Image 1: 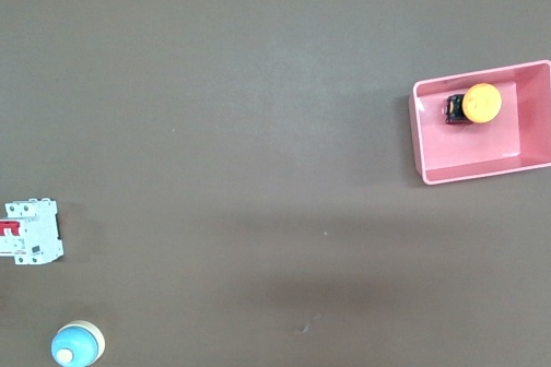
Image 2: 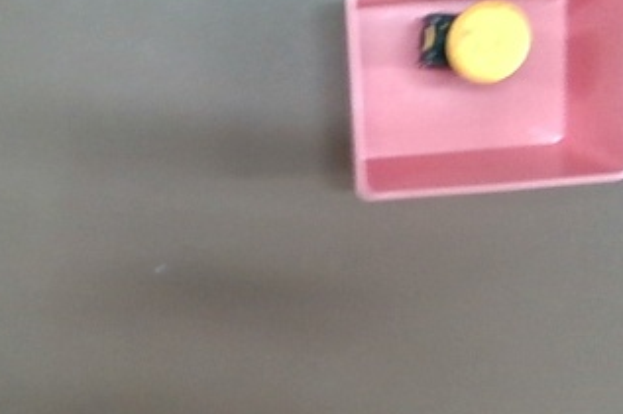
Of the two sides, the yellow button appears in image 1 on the right.
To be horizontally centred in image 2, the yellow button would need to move left.
